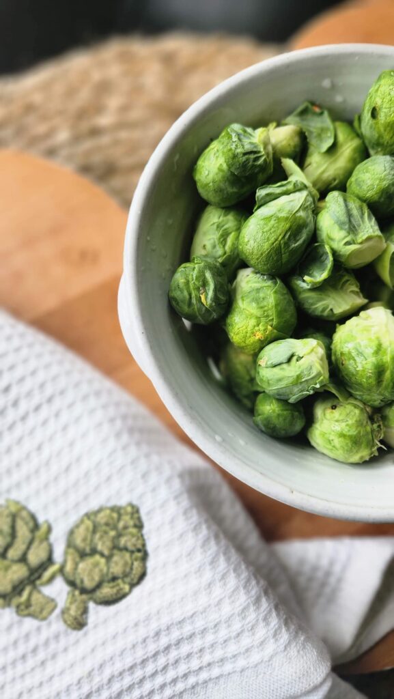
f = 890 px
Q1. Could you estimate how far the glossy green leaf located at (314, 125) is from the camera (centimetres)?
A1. 44 centimetres

